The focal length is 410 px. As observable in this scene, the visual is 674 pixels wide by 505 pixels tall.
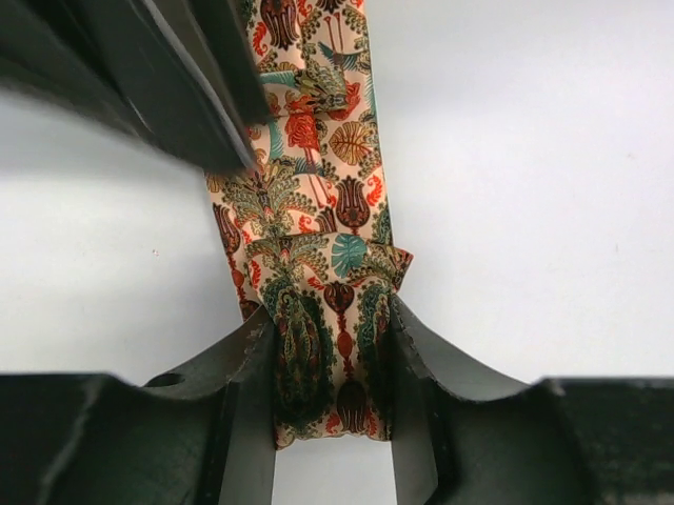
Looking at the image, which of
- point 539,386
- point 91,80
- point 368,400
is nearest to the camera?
point 539,386

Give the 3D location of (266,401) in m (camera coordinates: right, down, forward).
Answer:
(-0.017, 0.035, 0.098)

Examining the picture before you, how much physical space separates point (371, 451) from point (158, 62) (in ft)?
0.47

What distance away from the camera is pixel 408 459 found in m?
0.09

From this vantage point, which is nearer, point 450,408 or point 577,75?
point 450,408

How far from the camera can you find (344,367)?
0.12 metres

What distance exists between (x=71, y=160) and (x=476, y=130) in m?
0.14

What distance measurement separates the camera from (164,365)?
154mm

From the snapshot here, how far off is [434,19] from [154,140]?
9.9 centimetres

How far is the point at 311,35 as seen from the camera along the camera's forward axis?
0.13m

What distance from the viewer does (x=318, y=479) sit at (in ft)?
0.52

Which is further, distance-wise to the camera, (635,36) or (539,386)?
(635,36)

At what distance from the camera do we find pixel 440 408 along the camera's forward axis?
0.203ft

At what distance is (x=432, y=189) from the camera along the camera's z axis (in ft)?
0.47

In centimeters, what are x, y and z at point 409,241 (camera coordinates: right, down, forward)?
(2.4, -0.5, 14.6)

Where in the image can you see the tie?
(321,242)

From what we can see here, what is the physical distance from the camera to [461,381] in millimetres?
73

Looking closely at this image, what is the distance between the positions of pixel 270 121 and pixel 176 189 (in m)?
0.04
